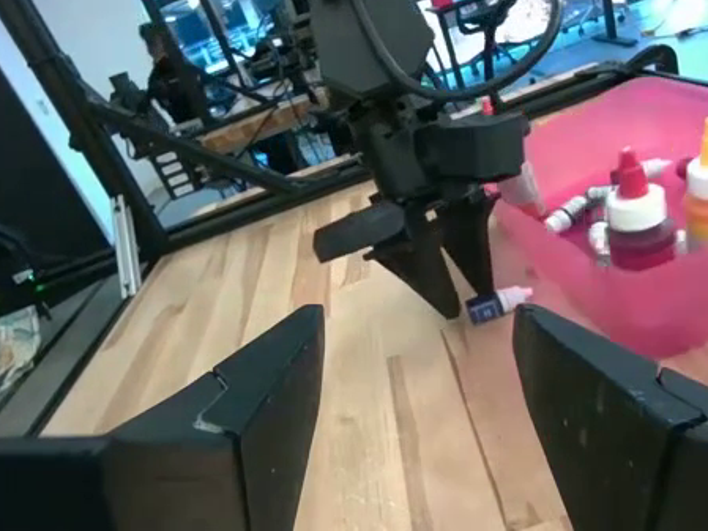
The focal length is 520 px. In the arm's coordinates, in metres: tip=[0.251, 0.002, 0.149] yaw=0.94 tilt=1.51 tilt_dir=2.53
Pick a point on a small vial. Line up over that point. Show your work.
Small vial: at (494, 304)
Where the gripper would land: below the image
Error right in the image ≈ 0.018 m
Error up in the image ≈ 0.231 m
Image right, in the arm's axes = (cos(yaw), sin(yaw)) = (cos(0.94), sin(0.94)) = (0.590, 0.808)
Image up, in the arm's axes = (-sin(yaw), cos(yaw)) = (-0.808, 0.590)
Move = error right × image right + error up × image up = 0.018 × (0.590, 0.808) + 0.231 × (-0.808, 0.590) = (-0.176, 0.151) m
New position = tip + move = (0.251, 0.002) + (-0.176, 0.151) = (0.075, 0.153) m
Distance to move = √((-0.176)² + 0.151²) = 0.232 m
Already lined up (within 0.02 m)? 0.232 ≥ 0.02, so no
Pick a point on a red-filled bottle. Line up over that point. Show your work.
Red-filled bottle: at (640, 226)
Where the gripper would land: below the image
Error right in the image ≈ 0.106 m
Error up in the image ≈ 0.169 m
Image right, in the arm's axes = (cos(yaw), sin(yaw)) = (cos(0.94), sin(0.94)) = (0.590, 0.808)
Image up, in the arm's axes = (-sin(yaw), cos(yaw)) = (-0.808, 0.590)
Move = error right × image right + error up × image up = 0.106 × (0.590, 0.808) + 0.169 × (-0.808, 0.590) = (-0.074, 0.185) m
New position = tip + move = (0.251, 0.002) + (-0.074, 0.185) = (0.177, 0.187) m
Distance to move = √((-0.074)² + 0.185²) = 0.199 m
Already lined up (within 0.02 m)? 0.199 ≥ 0.02, so no
